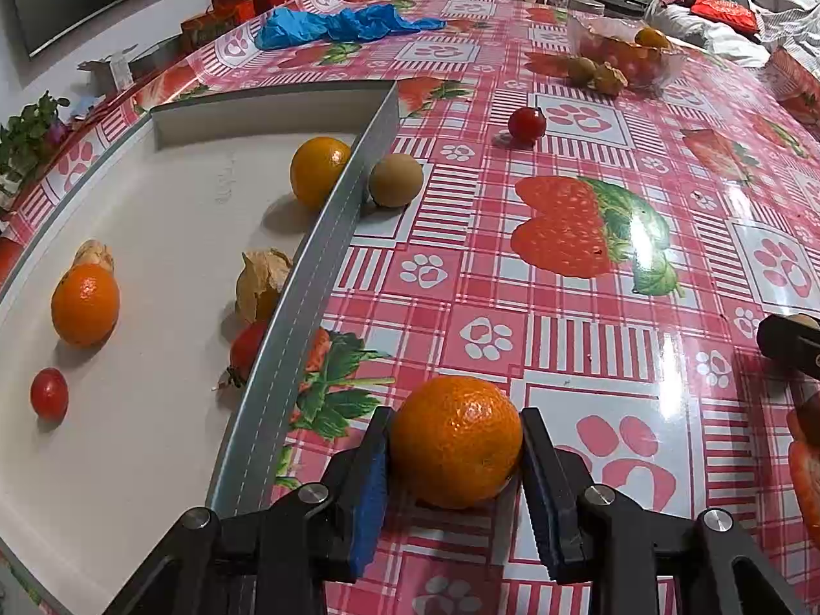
[request] is the peeled fruit located at (397, 176) too wide for a gripper opening of 6.1 cm? Answer in JSON.
[reply] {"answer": false}
[request] In the photo, is the tray located at (193, 188) right or left of the cherry tomato located at (526, 123)? Answer in JSON.
[reply] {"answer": "left"}
[request] Given that the tray located at (193, 188) won't move, must the peeled fruit located at (397, 176) go left or right to reach it? Answer in JSON.
[reply] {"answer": "left"}
